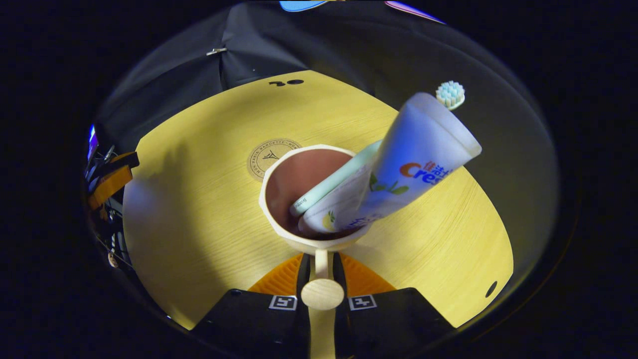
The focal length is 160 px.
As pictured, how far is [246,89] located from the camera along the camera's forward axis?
41.9cm

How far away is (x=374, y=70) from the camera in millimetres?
274

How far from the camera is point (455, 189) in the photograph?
0.662ft

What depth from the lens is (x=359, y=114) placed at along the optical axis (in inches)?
11.95

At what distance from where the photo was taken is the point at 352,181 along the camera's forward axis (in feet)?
0.273

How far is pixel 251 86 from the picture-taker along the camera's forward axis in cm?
43.2

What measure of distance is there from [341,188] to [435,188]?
0.669 ft

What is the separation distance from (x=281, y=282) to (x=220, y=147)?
0.275m

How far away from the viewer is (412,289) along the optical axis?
0.061 metres

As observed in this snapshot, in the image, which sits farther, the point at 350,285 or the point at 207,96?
the point at 207,96

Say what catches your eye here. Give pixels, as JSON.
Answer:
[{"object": "cup", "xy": [279, 199]}]

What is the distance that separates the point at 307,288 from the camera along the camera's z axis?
71mm

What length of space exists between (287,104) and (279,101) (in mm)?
32

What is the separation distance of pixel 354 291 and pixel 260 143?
26.3cm

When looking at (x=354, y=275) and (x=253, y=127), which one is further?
(x=253, y=127)

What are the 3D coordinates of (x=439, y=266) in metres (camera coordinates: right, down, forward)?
(0.157, 0.122, 0.137)

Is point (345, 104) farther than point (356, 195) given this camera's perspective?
Yes

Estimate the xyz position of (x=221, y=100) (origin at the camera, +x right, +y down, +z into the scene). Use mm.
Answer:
(-317, -303, 378)
